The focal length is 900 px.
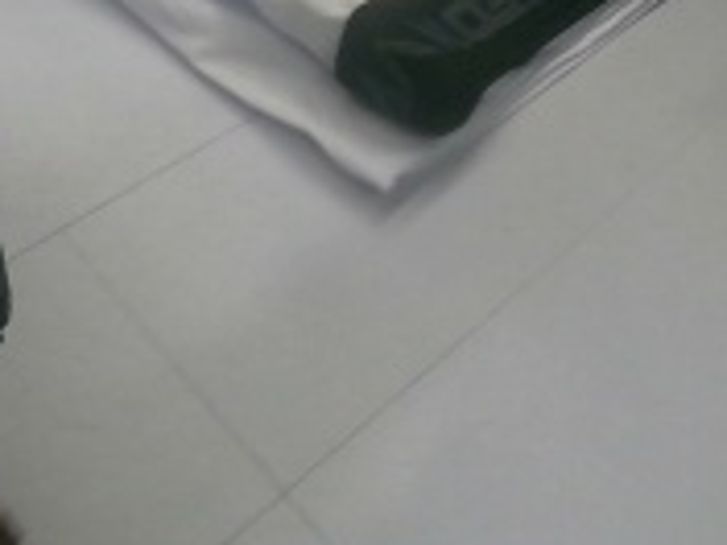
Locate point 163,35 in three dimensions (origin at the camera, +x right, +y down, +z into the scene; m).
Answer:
(-0.062, -0.074, 0.276)

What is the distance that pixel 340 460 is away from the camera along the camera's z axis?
0.219 metres

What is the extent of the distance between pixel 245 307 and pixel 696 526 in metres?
0.126

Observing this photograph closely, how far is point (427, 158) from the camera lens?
26.2 centimetres

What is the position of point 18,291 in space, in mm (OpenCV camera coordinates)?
(-87, 4, 228)

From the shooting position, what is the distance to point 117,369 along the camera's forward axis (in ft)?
0.725

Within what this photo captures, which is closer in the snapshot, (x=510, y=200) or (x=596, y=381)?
(x=596, y=381)

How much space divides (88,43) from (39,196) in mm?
58

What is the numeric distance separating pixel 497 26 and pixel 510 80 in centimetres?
2.4

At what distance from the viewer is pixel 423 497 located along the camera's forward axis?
217 millimetres

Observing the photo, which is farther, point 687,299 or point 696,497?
point 687,299

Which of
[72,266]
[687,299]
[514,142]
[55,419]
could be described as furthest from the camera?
[514,142]

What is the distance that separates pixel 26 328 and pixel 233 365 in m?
0.051

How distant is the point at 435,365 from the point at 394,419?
19 millimetres

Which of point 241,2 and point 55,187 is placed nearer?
point 55,187

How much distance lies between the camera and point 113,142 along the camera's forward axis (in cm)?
25.6

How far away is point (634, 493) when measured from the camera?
0.226 m

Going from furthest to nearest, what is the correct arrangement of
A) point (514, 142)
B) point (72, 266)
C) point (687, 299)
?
1. point (514, 142)
2. point (687, 299)
3. point (72, 266)

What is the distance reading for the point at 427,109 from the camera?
0.815ft

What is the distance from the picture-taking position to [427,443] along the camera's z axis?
8.82 inches

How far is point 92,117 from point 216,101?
3.6 centimetres

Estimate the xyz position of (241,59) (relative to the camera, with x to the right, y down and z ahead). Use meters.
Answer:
(-0.037, -0.065, 0.271)

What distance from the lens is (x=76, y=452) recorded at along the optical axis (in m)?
0.209
